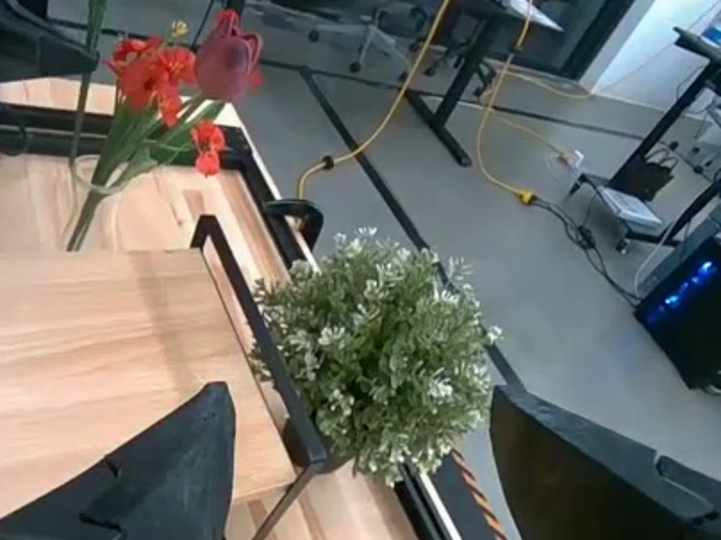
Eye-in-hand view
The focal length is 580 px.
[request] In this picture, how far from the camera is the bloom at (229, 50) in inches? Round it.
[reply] 13
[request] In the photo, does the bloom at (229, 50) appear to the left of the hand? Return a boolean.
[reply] true
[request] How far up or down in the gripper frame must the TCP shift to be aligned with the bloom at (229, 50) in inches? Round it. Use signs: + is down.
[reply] -3
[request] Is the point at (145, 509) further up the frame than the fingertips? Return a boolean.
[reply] false
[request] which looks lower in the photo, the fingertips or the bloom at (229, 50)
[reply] the fingertips
